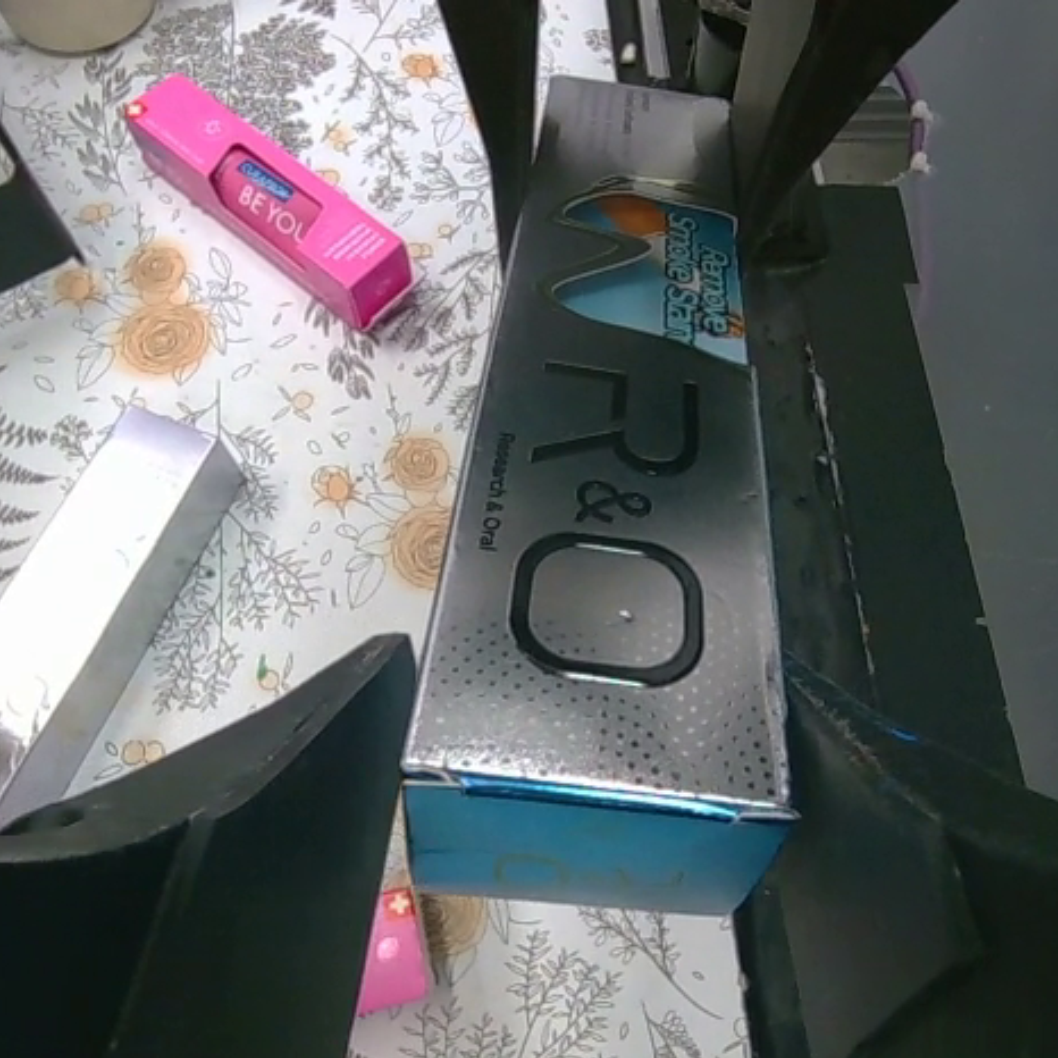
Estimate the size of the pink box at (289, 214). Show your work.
Real size ≈ 16.5 cm
Edges: (142, 98), (399, 300)
Size in the image = √((399 - 142)² + (300 - 98)²) = 327 px
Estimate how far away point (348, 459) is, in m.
0.403
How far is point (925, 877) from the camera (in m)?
0.074
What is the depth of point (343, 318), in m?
0.427
